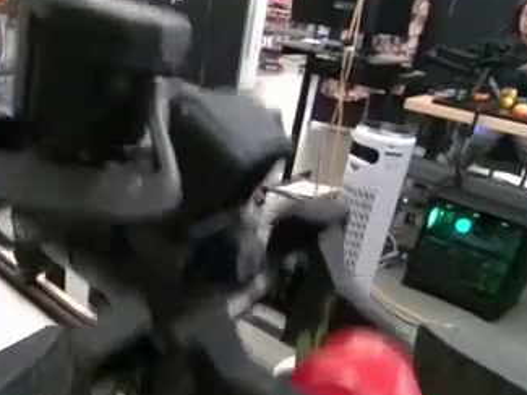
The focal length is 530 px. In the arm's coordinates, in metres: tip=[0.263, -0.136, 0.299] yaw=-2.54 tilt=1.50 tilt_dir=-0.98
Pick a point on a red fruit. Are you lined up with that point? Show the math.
Red fruit: at (355, 376)
Spot straight below the gripper: below the image
Offset right in the image: about 0.055 m
Offset up in the image: about 0.070 m
Image right, in the arm's axes = (cos(yaw), sin(yaw)) = (cos(-2.54), sin(-2.54)) = (-0.824, -0.566)
Image up, in the arm's axes = (-sin(yaw), cos(yaw)) = (0.566, -0.824)
Move = offset right * image right + offset up * image up = 0.055 * (-0.824, -0.566) + 0.070 * (0.566, -0.824) = (-0.006, -0.089) m
Goal = tip + move = (0.263, -0.136) + (-0.006, -0.089) = (0.257, -0.225) m
Length of the move = sqrt((-0.006)^2 + (-0.089)^2) = 0.089 m
Lined up (within 0.02 m)? 0.089 >= 0.02, so no
